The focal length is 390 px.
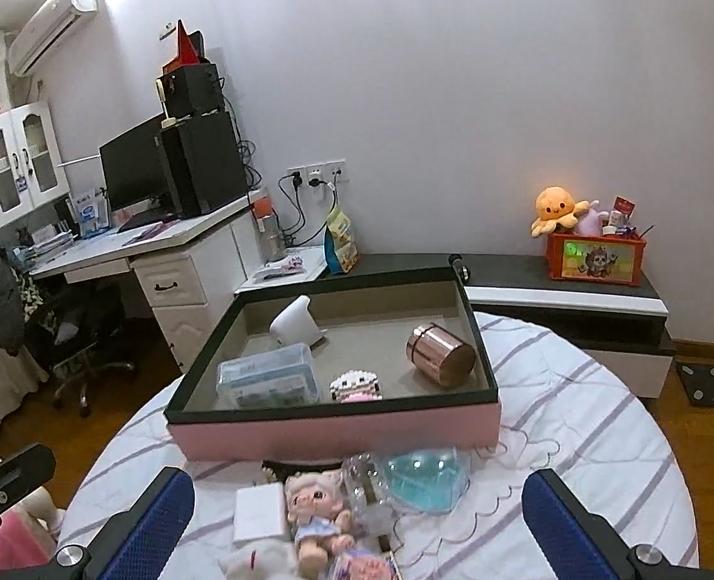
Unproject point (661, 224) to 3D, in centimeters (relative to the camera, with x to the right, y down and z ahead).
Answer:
(111.7, -30.4, 112.7)

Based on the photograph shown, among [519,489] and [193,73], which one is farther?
[193,73]

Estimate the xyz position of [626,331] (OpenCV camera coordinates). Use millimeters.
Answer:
(842, 91, 1018)

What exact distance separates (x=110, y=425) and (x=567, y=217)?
6.583 feet

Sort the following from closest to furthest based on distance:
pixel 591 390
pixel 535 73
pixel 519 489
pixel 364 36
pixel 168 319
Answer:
1. pixel 519 489
2. pixel 591 390
3. pixel 535 73
4. pixel 364 36
5. pixel 168 319

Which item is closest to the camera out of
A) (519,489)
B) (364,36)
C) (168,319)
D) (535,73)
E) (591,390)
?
(519,489)

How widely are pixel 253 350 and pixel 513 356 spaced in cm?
30.5

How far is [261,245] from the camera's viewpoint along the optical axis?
1571 mm

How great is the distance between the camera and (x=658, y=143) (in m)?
1.017

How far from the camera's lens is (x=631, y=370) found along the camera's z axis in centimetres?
101.3

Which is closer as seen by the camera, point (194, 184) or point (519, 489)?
point (519, 489)

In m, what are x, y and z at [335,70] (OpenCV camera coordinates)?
(-0.077, -0.821, 1.296)

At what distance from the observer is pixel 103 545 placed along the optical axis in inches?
2.30

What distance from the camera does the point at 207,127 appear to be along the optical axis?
1.308 m

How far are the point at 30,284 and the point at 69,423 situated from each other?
74.4 centimetres

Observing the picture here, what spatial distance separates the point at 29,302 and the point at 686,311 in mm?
2881

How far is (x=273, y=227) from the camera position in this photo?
1.548 meters

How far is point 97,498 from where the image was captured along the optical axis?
0.279 m

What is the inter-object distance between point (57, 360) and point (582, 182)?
2.381m

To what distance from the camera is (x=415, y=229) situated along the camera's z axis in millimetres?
1492

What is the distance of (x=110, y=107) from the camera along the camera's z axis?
1.633 meters

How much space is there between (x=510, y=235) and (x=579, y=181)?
1.113ft

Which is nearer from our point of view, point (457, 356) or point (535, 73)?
point (457, 356)
